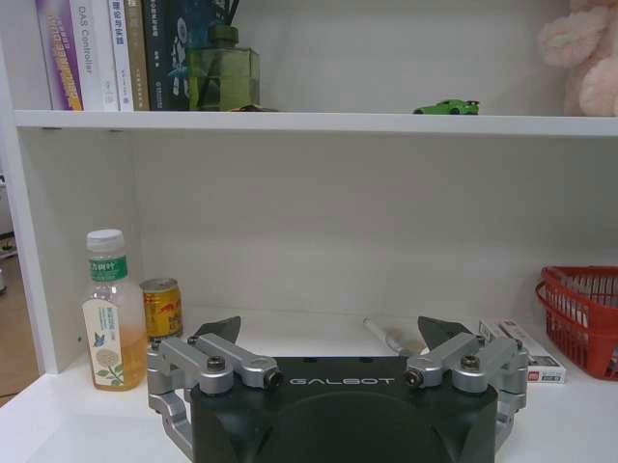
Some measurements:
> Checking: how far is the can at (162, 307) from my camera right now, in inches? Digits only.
23.1
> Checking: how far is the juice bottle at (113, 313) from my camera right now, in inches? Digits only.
18.0
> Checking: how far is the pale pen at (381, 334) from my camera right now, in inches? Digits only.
24.4
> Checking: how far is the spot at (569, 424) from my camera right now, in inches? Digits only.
17.5
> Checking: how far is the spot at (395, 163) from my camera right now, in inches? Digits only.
25.3
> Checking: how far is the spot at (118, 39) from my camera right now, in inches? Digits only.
17.9
